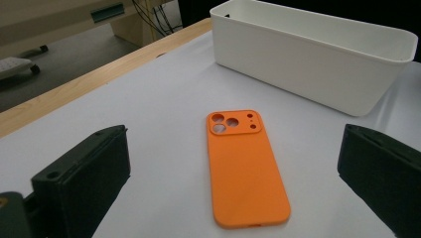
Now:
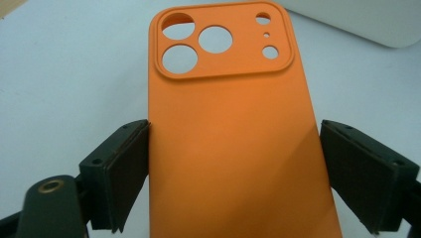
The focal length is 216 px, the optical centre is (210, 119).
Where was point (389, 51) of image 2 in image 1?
[354, 118]
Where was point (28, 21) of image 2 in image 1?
[121, 85]
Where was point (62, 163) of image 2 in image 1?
[137, 166]
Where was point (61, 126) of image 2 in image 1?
[137, 145]
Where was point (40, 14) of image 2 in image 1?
[128, 82]
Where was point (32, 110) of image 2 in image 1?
hidden
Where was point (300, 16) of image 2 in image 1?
[295, 95]
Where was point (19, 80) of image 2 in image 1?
[113, 117]
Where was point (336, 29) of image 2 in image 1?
[318, 104]
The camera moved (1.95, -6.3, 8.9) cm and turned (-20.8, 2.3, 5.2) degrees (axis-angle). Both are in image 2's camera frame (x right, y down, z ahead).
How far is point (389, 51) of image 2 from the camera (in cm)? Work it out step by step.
Match in image 1: (354, 118)
Lens distortion: small
Without the rotation = (354, 118) rotated by (20.8, -2.3, -5.2) degrees = (348, 23)
Disparity in x = 348 - 389 = -41 px
Pixels from centre = 348 - 210 = 138 px
Depth = (focal length * move right - pixels from centre * move ahead) / disparity = (216 * 1.95 - 138 * 8.9) / (-41) = (421.2 - 1228.2) / (-41) = -807 / (-41) = 19.7 cm
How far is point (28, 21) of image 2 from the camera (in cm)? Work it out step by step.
Match in image 1: (121, 85)
Lens distortion: small
Without the rotation = (121, 85) rotated by (20.8, -2.3, -5.2) degrees = (91, 5)
Disparity in x = 91 - 28 = 63 px
Pixels from centre = 91 - 210 = -119 px
Depth = (focal length * move right - pixels from centre * move ahead) / disparity = (216 * 1.95 - (-119) * 8.9) / 63 = (421.2 - (-1059.1)) / 63 = 1480.3 / 63 = 23.5 cm
